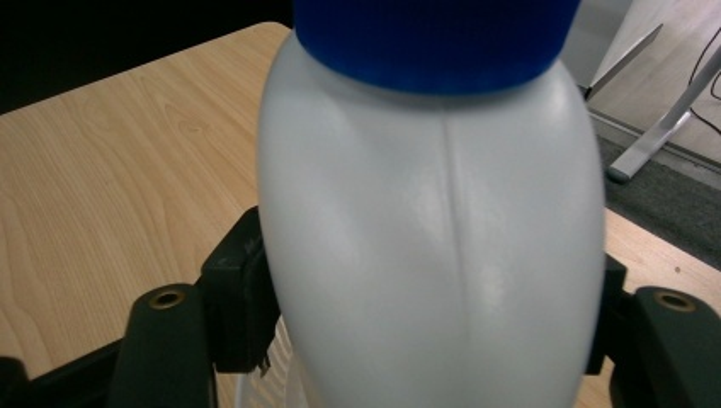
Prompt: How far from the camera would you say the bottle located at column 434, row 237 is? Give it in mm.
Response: 56 mm

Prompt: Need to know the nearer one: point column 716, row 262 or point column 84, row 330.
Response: point column 84, row 330

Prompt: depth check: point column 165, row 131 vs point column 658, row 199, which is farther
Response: point column 658, row 199

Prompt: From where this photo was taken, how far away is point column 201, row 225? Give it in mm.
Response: 292 mm

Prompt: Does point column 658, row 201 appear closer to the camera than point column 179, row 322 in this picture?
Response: no

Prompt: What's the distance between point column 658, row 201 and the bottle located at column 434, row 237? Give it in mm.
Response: 1313 mm

